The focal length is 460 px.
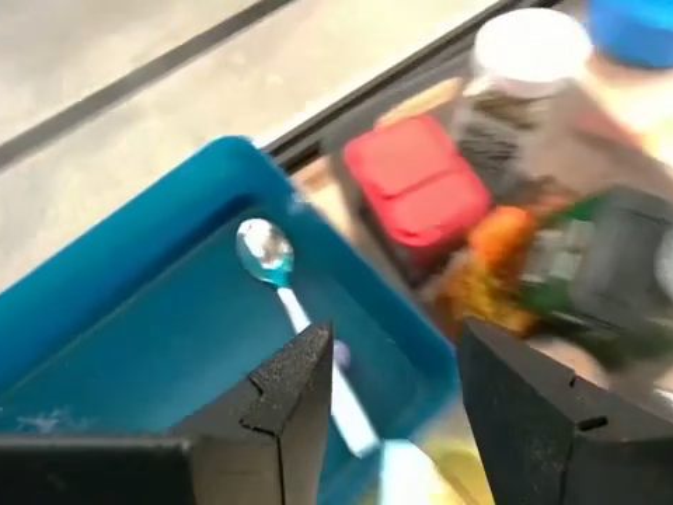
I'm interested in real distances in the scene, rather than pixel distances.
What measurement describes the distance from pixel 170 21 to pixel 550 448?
1.867 m

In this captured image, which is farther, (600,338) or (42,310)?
(42,310)

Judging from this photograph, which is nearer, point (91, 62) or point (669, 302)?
point (669, 302)

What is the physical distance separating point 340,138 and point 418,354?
12.2 cm

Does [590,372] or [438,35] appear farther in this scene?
[438,35]

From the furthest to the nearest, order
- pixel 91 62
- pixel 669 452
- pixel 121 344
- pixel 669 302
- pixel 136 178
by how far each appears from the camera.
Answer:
pixel 91 62 → pixel 136 178 → pixel 121 344 → pixel 669 302 → pixel 669 452

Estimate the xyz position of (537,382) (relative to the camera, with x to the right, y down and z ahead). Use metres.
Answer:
(0.032, 0.021, 0.071)

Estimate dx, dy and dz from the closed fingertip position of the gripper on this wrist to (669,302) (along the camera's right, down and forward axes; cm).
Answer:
(11.6, -0.1, 6.2)

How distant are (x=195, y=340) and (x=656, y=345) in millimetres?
241

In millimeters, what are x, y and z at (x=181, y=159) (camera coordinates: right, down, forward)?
(-463, -279, 1382)

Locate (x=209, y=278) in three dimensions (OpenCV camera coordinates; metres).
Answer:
(-0.081, 0.017, 0.294)

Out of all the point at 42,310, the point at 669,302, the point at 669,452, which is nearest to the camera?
the point at 669,452

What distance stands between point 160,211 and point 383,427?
17.4 cm

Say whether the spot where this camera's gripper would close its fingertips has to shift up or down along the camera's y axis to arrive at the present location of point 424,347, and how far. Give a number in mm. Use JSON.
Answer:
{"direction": "down", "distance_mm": 28}

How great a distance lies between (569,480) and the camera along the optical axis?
5.9 cm

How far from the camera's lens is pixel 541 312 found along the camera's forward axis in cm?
22.5

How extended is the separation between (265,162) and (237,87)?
1.342 m

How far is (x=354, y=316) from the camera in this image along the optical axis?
10.85 inches

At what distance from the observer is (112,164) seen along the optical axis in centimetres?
139.1

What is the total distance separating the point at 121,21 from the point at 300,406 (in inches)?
75.80

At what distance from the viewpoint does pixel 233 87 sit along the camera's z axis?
147.8 centimetres

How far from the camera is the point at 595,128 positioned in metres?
0.312

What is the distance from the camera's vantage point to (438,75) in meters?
0.250

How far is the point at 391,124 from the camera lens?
0.740 ft

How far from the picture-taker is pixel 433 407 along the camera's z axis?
208 mm

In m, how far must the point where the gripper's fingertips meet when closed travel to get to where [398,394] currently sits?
0.161

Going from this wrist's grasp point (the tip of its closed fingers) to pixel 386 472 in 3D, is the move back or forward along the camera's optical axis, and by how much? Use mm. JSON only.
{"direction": "forward", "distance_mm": 77}
